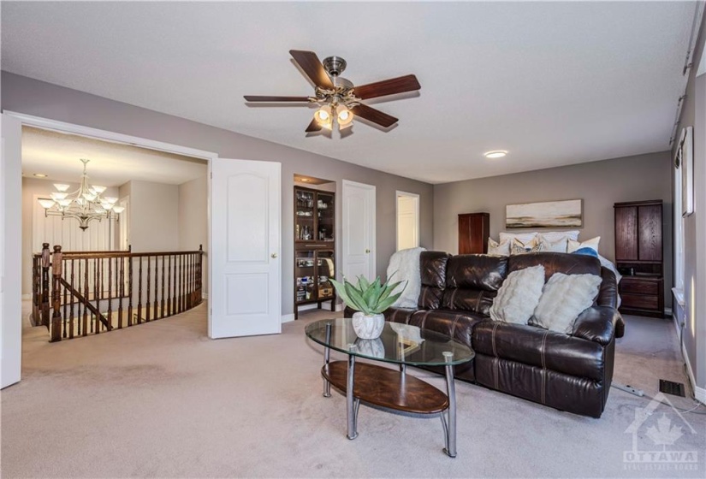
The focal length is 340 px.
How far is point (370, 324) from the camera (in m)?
2.15
